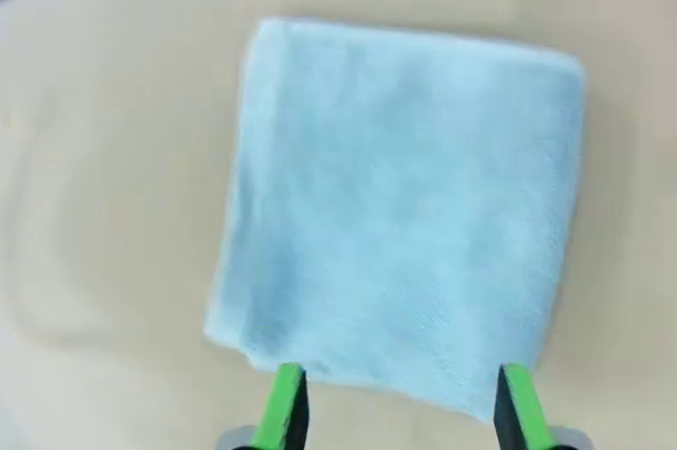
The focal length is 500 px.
How wide should I open the fingers to get around the folded light blue-grey towel? In centimeters, please. Answer in JSON. Answer: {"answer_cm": 18.0}
The folded light blue-grey towel — depth? In centimeters, please. Answer in JSON. Answer: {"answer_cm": 25.6}
